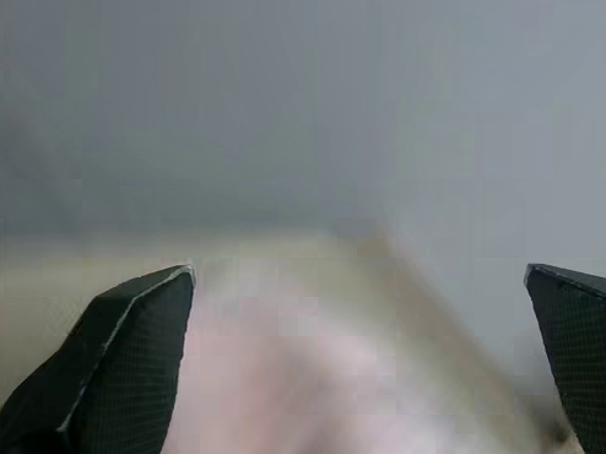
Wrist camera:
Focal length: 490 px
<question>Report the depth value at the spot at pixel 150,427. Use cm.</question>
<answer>around 7.6 cm</answer>
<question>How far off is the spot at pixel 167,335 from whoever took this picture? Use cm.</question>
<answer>around 8.6 cm</answer>
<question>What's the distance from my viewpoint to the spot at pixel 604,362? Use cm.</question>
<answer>around 7.2 cm</answer>
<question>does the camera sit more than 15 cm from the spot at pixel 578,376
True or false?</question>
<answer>false</answer>
